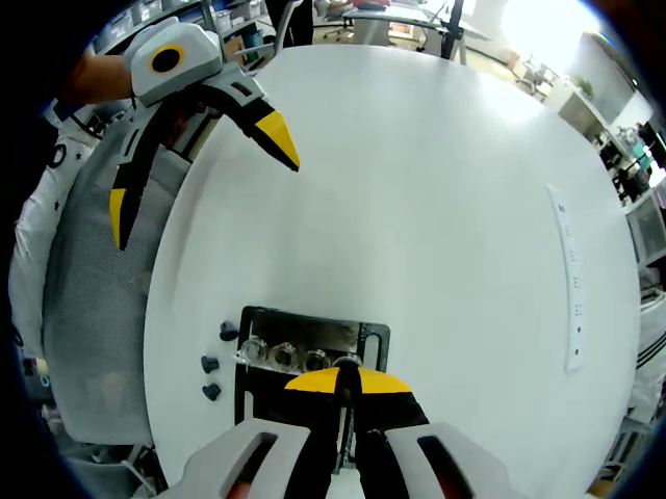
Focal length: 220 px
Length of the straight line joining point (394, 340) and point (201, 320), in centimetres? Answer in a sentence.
The real-world distance between point (394, 340) and point (201, 320) is approximately 19.8 cm.
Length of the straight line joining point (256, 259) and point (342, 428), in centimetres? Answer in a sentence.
The real-world distance between point (256, 259) and point (342, 428) is approximately 17.9 cm.
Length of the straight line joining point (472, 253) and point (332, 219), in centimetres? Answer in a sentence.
The real-world distance between point (472, 253) and point (332, 219) is approximately 15.5 cm.
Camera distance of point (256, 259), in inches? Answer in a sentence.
In camera coordinates, point (256, 259) has a depth of 8.3 in.
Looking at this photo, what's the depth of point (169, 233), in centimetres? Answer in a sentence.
Point (169, 233) is at a depth of 22.2 cm.
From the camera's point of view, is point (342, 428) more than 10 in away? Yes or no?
No.
